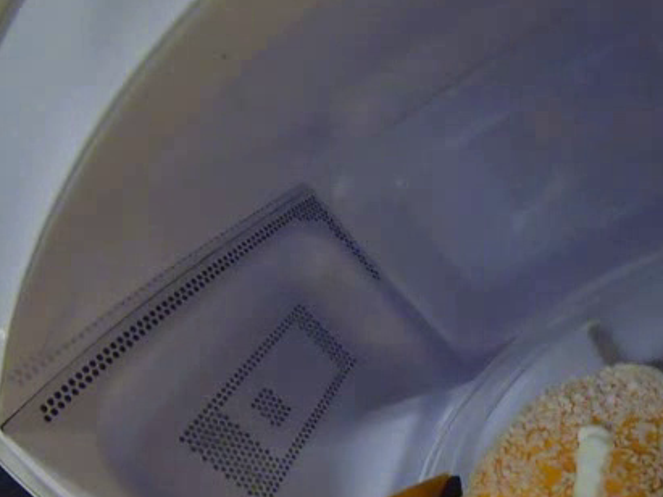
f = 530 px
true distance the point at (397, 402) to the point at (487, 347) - 72 mm
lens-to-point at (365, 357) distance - 313 mm
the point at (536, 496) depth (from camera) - 101 mm
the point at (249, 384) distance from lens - 252 mm
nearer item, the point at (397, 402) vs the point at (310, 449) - the point at (310, 449)
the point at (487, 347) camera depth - 311 mm
